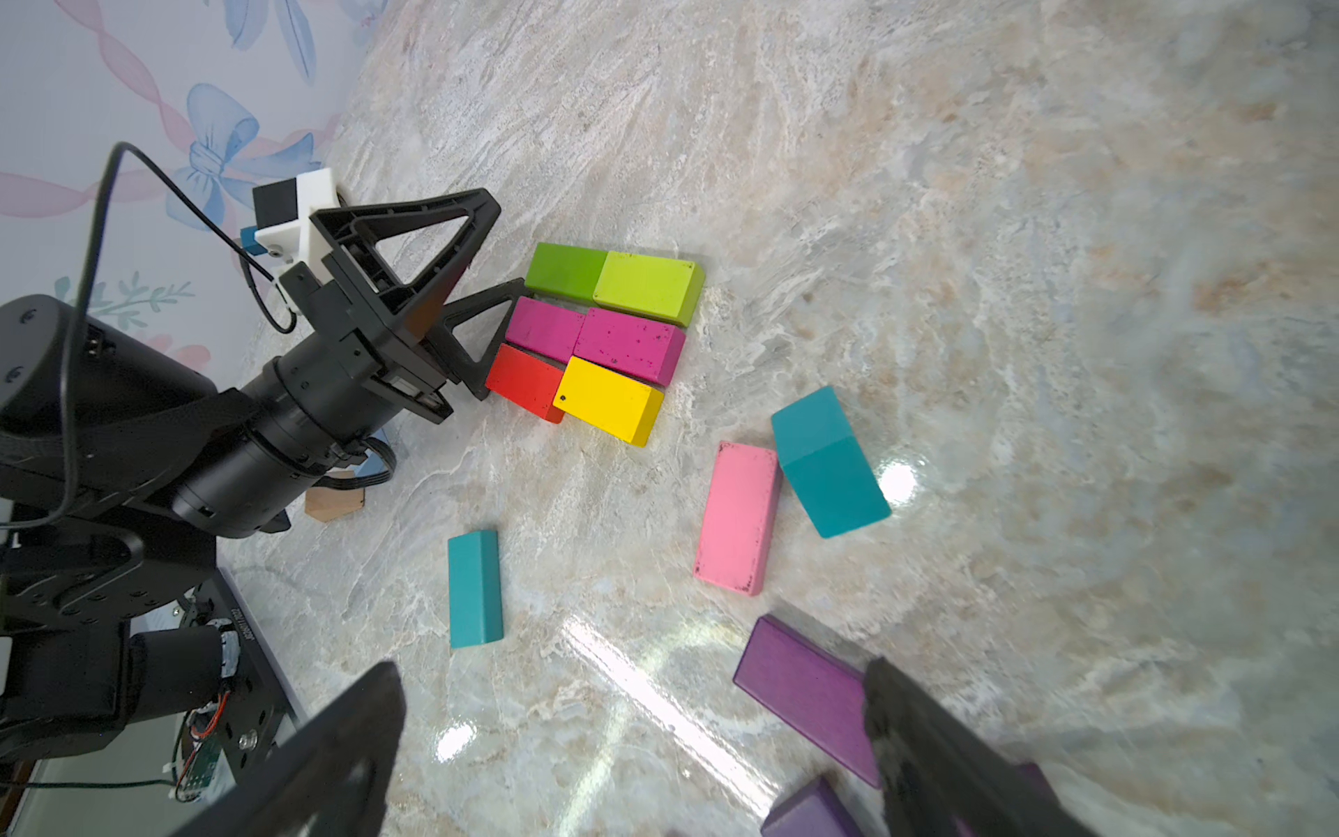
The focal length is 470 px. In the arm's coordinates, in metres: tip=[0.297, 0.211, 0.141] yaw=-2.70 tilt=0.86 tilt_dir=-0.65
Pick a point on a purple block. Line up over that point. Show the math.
Purple block: pixel (803, 695)
Going straight down, the gripper lands at: (777, 623)
Gap right in the image: about 0.009 m
Gap up in the image: about -0.024 m
Image right, in the arm's axes = (cos(yaw), sin(yaw)) = (cos(-2.70), sin(-2.70)) = (-0.904, -0.427)
Image up, in the arm's axes = (-sin(yaw), cos(yaw)) = (0.427, -0.904)
Move = gap right * image right + gap up * image up = 0.009 * (-0.904, -0.427) + (-0.024) * (0.427, -0.904) = (-0.018, 0.018) m
Target = tip + move = (0.297, 0.211) + (-0.018, 0.018) = (0.279, 0.229) m
Length of the move = sqrt((-0.018)^2 + 0.018^2) = 0.025 m
Already lined up (within 0.02 m)? 0.025 >= 0.02, so no
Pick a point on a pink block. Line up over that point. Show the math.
Pink block: pixel (739, 519)
Going straight down, the gripper lands at: (777, 623)
Gap right in the image: about -0.013 m
Gap up in the image: about 0.040 m
Image right, in the arm's axes = (cos(yaw), sin(yaw)) = (cos(-2.70), sin(-2.70)) = (-0.904, -0.427)
Image up, in the arm's axes = (-sin(yaw), cos(yaw)) = (0.427, -0.904)
Move = gap right * image right + gap up * image up = -0.013 * (-0.904, -0.427) + 0.040 * (0.427, -0.904) = (0.029, -0.031) m
Target = tip + move = (0.297, 0.211) + (0.029, -0.031) = (0.326, 0.180) m
Length of the move = sqrt(0.029^2 + (-0.031)^2) = 0.042 m
Already lined up (within 0.02 m)? 0.042 >= 0.02, so no
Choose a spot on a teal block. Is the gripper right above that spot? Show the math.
Teal block: pixel (826, 464)
Going straight down, the gripper lands at: (777, 623)
Gap right in the image: about 0.026 m
Gap up in the image: about 0.058 m
Image right, in the arm's axes = (cos(yaw), sin(yaw)) = (cos(-2.70), sin(-2.70)) = (-0.904, -0.427)
Image up, in the arm's axes = (-sin(yaw), cos(yaw)) = (0.427, -0.904)
Move = gap right * image right + gap up * image up = 0.026 * (-0.904, -0.427) + 0.058 * (0.427, -0.904) = (0.001, -0.064) m
Target = tip + move = (0.297, 0.211) + (0.001, -0.064) = (0.298, 0.147) m
Length of the move = sqrt(0.001^2 + (-0.064)^2) = 0.064 m
Lined up (within 0.02 m)? 0.064 >= 0.02, so no
